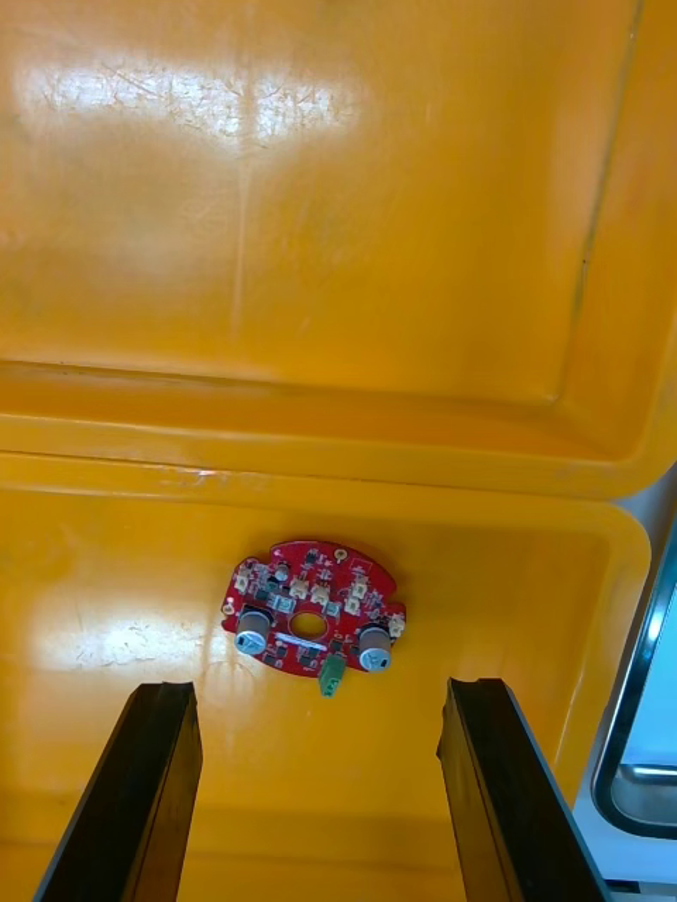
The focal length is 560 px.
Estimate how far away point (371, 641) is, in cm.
27.5
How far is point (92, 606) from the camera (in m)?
0.29
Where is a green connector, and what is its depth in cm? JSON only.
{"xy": [332, 671], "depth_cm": 28.9}
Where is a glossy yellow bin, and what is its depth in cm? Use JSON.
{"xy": [92, 584], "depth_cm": 28.7}
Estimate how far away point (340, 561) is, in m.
0.27
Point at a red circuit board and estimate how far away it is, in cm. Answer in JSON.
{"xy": [349, 594], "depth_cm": 27.3}
